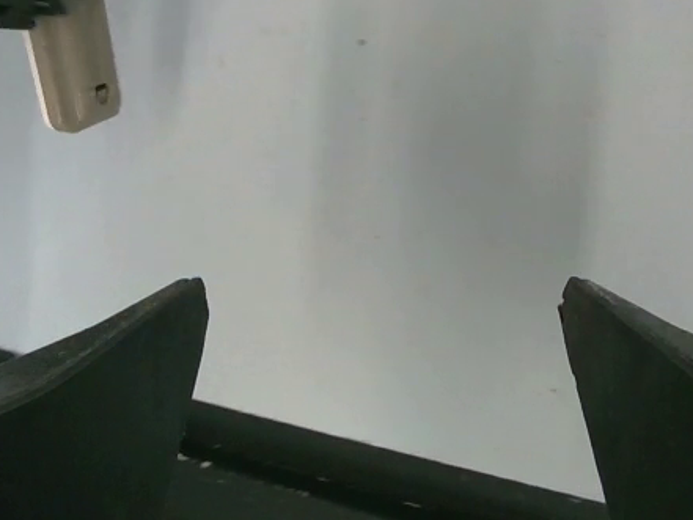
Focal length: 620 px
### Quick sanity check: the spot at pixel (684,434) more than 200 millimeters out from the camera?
Nope

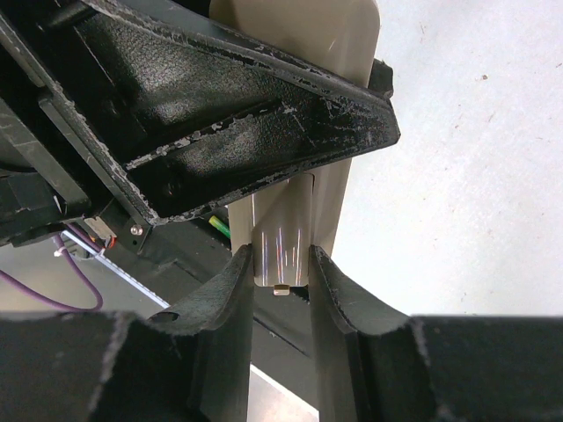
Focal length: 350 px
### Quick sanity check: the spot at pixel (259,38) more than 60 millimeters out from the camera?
Yep

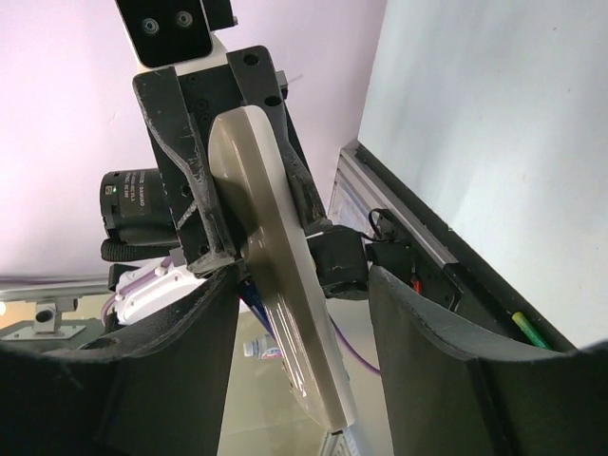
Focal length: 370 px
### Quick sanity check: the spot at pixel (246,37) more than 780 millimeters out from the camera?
Nope

